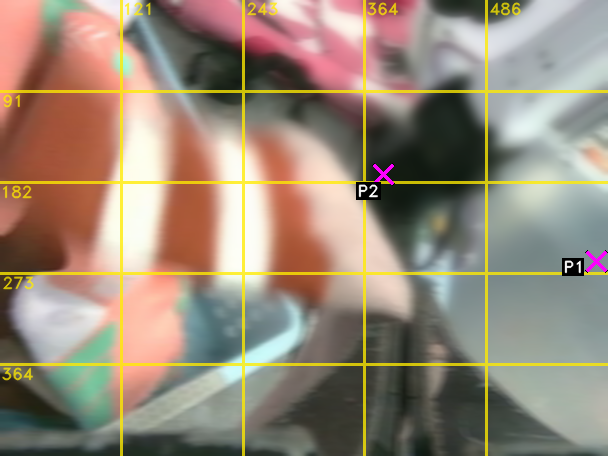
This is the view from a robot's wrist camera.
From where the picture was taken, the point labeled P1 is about 80 cm away.
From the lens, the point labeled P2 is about 60 cm away.
